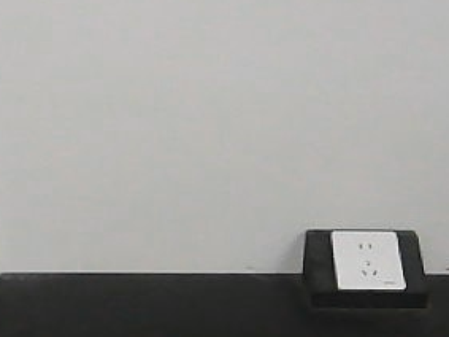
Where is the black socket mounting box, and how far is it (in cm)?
(346, 269), 99.0 cm
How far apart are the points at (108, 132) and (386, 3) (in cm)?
37.2
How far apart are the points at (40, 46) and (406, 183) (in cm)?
49.9
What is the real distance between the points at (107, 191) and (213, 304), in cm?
20.4
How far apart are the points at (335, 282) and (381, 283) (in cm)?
5.7
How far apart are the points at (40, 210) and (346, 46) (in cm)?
44.4
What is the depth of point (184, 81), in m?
0.968
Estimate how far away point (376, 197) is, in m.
1.027
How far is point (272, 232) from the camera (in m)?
1.056
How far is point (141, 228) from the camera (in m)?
1.054
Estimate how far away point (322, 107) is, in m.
0.978
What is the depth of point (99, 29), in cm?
94.0
